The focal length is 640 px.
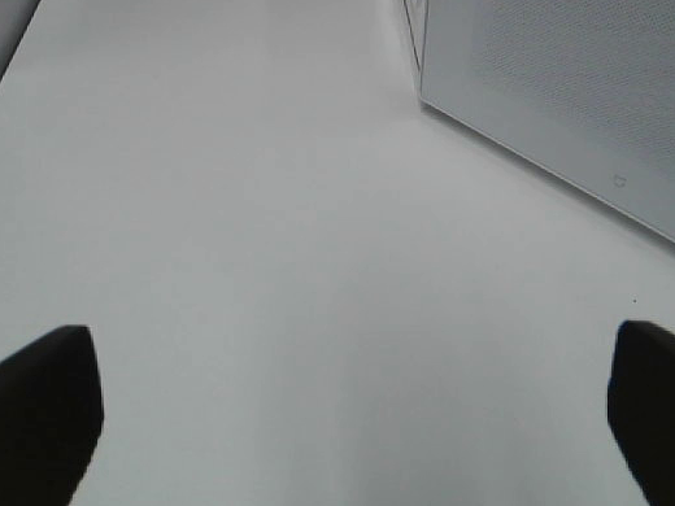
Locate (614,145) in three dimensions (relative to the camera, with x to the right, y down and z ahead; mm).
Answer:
(166, -64, 379)

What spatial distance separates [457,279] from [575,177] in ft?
0.349

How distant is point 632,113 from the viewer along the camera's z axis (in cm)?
35.5

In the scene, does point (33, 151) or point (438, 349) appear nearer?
point (438, 349)

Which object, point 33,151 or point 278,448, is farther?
point 33,151

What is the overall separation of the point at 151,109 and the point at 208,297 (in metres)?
0.203

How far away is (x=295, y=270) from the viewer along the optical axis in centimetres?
43.9

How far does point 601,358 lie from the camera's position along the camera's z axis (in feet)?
1.285

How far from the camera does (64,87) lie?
56.5 cm

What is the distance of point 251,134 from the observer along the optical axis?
1.708 ft

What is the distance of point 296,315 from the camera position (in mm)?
418

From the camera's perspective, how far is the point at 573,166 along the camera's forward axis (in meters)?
0.425

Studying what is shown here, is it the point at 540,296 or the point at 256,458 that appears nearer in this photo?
the point at 256,458

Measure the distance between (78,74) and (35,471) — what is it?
54.4 centimetres

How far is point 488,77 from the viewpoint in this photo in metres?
0.441

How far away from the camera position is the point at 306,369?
0.396 metres

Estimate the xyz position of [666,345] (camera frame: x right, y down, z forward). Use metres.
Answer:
(0.054, 0.015, 0.106)

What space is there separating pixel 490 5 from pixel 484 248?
0.162m

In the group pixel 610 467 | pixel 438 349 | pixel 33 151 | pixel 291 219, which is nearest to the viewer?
pixel 610 467

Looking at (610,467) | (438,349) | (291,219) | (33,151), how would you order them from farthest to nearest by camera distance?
(33,151)
(291,219)
(438,349)
(610,467)

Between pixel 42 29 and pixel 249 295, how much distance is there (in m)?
0.384

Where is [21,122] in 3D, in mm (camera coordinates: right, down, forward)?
(-263, -109, 539)

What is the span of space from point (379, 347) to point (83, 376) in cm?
29.7
